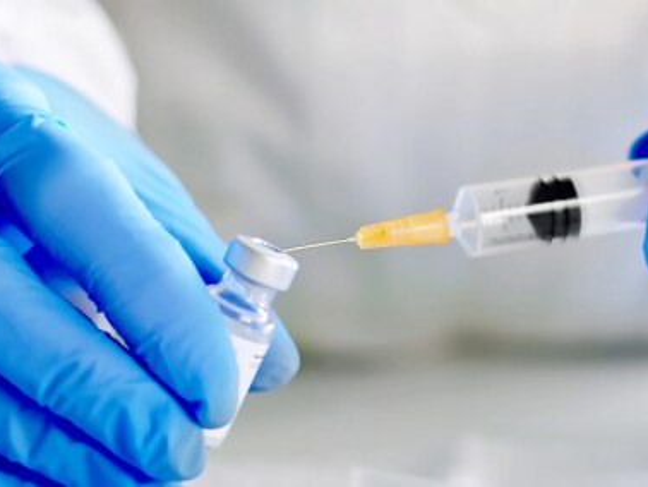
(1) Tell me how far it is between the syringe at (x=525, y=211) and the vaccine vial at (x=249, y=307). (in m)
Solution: 0.05 m or so.
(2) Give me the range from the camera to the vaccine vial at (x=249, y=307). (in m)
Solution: Roughly 0.33 m from the viewpoint.
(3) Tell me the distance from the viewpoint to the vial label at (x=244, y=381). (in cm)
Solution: That's 33 cm.
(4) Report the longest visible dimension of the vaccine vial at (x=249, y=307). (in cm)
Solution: Probably 3 cm.
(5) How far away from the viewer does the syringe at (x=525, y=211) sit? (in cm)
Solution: Its depth is about 35 cm.
